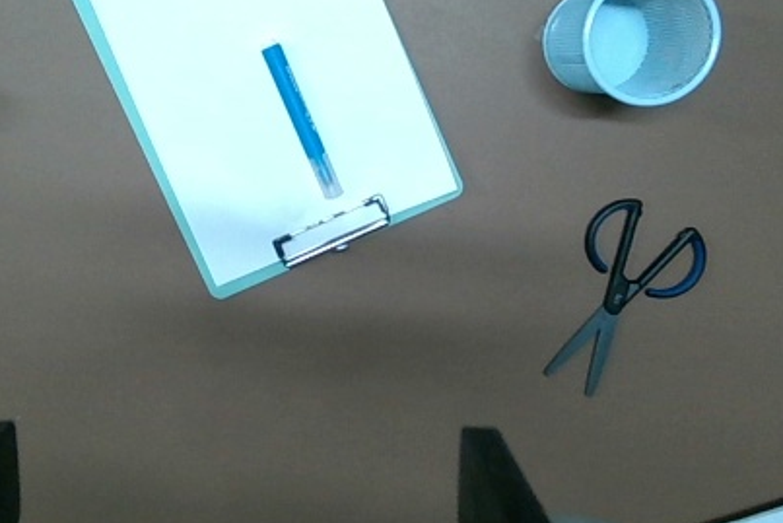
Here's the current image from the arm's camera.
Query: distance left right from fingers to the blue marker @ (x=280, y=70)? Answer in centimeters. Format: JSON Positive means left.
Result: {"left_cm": -0.3}
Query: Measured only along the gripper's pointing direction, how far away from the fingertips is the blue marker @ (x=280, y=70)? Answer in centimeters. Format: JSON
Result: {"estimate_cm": 43.2}
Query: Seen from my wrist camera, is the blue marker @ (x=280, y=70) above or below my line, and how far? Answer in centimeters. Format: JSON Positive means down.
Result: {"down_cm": -8.9}
